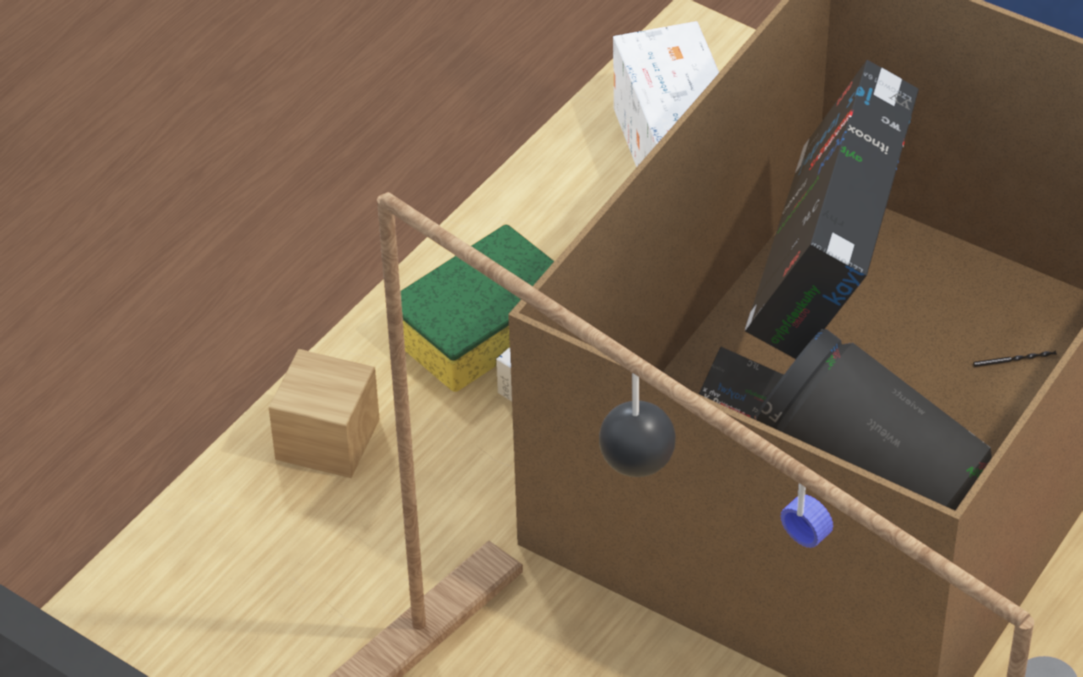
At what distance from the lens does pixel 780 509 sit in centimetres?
176.3

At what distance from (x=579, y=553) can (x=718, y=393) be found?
0.136m

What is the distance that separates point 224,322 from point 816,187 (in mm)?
1390

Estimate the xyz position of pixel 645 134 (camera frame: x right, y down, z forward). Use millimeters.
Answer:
(74, -145, 2127)

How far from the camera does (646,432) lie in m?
1.553

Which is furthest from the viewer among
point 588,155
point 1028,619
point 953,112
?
point 588,155

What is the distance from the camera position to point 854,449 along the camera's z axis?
1.798 metres

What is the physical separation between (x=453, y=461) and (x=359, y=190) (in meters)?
1.329

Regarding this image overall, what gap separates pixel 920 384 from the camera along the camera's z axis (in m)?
2.033

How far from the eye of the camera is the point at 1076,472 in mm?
1897

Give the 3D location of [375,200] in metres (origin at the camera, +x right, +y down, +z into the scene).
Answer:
(-0.182, -0.151, 3.285)

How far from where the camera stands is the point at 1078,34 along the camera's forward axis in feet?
7.832

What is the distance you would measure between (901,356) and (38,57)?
166.2cm

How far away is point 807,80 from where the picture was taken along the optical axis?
2066 millimetres

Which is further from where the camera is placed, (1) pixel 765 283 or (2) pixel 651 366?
(1) pixel 765 283

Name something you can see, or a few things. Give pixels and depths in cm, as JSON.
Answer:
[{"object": "cap", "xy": [807, 523], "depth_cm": 152.0}, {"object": "box", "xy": [833, 211], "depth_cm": 182.6}]

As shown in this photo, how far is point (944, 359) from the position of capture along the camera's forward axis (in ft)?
6.720
